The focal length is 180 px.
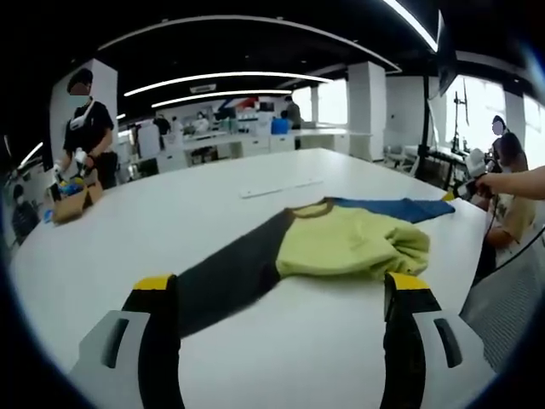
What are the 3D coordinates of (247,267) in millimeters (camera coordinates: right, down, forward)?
(-53, 106, 277)

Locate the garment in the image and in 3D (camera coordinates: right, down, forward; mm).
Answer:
[341,243], at (111, 75, 310)

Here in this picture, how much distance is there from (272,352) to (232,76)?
5917mm

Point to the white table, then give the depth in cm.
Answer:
(255,213), 45.0 cm

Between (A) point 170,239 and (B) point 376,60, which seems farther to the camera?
(B) point 376,60

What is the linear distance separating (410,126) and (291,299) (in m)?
4.72

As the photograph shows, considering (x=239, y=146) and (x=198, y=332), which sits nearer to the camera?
(x=198, y=332)

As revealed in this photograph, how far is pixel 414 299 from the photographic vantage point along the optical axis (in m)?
0.06

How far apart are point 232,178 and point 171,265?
0.49 meters

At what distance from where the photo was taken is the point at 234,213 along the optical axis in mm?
455

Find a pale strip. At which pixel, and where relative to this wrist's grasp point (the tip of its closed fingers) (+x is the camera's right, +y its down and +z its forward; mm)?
[281, 187], offset (7, -96, 469)

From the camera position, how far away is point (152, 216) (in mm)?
451

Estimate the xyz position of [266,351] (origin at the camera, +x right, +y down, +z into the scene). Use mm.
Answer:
(-16, 169, 152)

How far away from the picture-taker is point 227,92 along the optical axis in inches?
201.77

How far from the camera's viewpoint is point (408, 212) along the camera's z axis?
15.77 inches

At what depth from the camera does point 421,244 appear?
270mm

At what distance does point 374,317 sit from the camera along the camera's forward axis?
0.18 m

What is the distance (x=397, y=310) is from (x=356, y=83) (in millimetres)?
4586

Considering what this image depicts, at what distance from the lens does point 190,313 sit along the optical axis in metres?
0.19

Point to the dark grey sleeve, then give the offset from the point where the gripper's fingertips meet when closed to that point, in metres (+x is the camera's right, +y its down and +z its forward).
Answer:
(230, 277), offset (-0.075, 0.067, 0.131)
